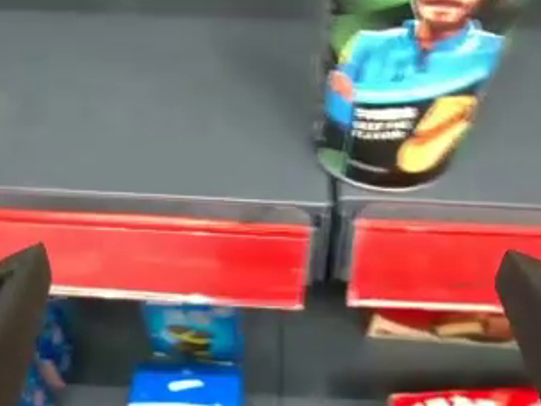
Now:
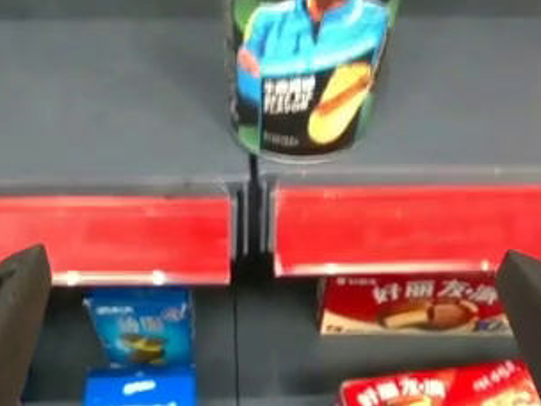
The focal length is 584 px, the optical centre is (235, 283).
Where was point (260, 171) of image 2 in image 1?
[342, 197]
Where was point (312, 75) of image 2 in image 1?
[410, 104]
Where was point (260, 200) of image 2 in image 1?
[339, 228]
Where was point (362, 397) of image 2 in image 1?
out of view
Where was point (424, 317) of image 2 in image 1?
[478, 329]
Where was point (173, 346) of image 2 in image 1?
[219, 340]
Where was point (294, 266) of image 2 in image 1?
[368, 297]
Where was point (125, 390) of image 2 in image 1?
[171, 387]
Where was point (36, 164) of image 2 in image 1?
[108, 177]
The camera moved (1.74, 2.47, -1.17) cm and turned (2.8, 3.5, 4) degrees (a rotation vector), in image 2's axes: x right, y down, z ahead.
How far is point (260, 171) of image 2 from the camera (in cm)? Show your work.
Match in image 1: (342, 197)
Lens distortion: small
With the camera's turn undone = (342, 197) rotated by (-2.8, -3.5, -4) degrees = (300, 221)
Disparity in y = 221 - 171 = 50 px
Pixels from centre = 221 - 283 = -62 px
Depth = (focal length * move down - pixels from centre * move ahead) / disparity = (584 * 2.47 - (-62) * (-1.17)) / 50 = (1442.48 - 72.54) / 50 = 1369.94 / 50 = 27.4 cm
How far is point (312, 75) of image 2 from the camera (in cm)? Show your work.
Match in image 1: (410, 104)
Lens distortion: small
With the camera's turn undone = (410, 104) rotated by (-2.8, -3.5, -4) degrees = (358, 127)
Disparity in y = 127 - 75 = 52 px
Pixels from centre = 127 - 283 = -156 px
Depth = (focal length * move down - pixels from centre * move ahead) / disparity = (584 * 2.47 - (-156) * (-1.17)) / 52 = (1442.48 - 182.52) / 52 = 1259.96 / 52 = 24.2 cm
